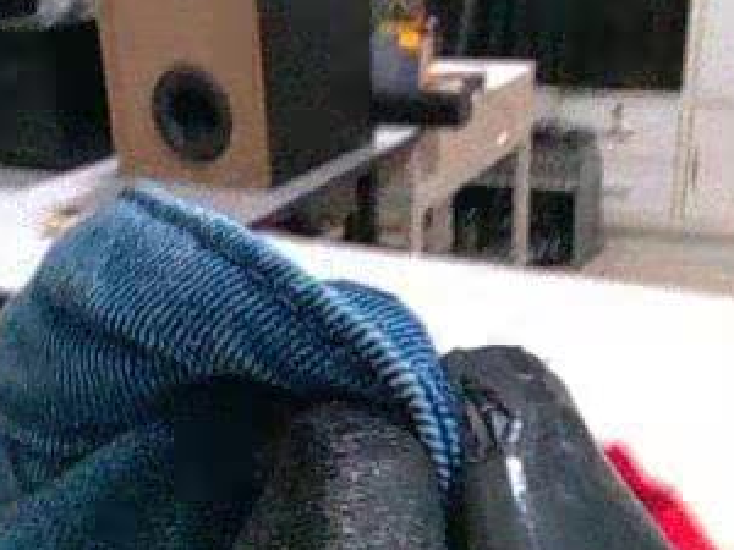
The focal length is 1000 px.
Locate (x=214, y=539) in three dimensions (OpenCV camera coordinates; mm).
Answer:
(-15, 26, 96)

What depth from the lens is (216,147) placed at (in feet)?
3.58

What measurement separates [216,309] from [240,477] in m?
0.02

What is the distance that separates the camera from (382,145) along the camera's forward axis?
1.27 m

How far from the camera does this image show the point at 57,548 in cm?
9.6

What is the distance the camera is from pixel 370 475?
2.73 inches

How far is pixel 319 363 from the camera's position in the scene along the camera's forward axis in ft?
0.27

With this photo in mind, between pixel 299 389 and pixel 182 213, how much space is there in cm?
2.6

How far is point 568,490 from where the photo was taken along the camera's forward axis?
6.9 centimetres

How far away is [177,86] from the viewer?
108.9 centimetres

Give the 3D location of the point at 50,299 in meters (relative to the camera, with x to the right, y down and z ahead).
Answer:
(-0.034, 0.003, 0.105)

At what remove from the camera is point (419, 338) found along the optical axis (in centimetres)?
8.5

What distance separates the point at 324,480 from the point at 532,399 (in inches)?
0.81

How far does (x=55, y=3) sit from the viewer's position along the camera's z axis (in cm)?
119.1

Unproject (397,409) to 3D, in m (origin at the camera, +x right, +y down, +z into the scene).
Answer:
(0.002, 0.011, 0.078)

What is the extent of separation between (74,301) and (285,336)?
28 mm
